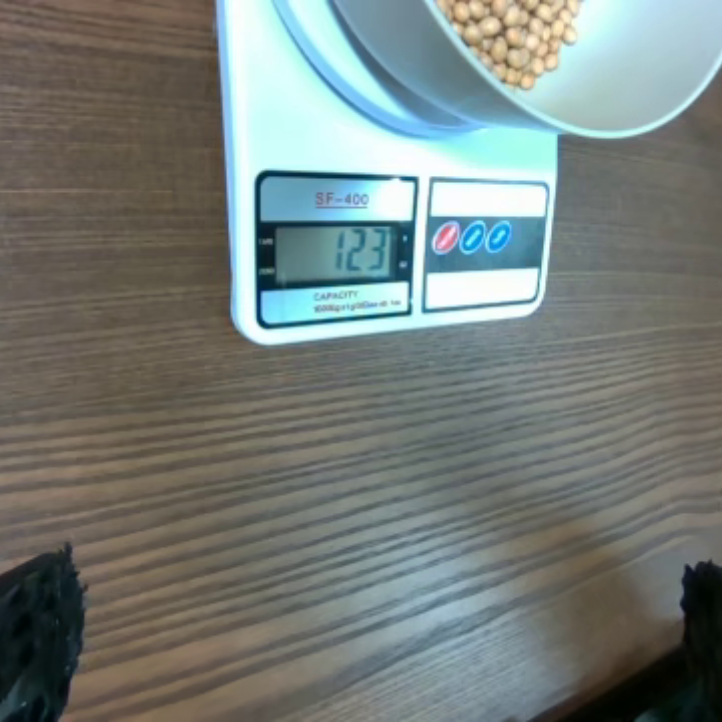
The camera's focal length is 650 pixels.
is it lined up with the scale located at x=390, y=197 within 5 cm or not Yes.
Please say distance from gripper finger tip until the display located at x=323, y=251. 16.6 cm.
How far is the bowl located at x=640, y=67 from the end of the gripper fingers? 21.7 cm.
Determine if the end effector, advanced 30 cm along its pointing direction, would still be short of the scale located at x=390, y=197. No.
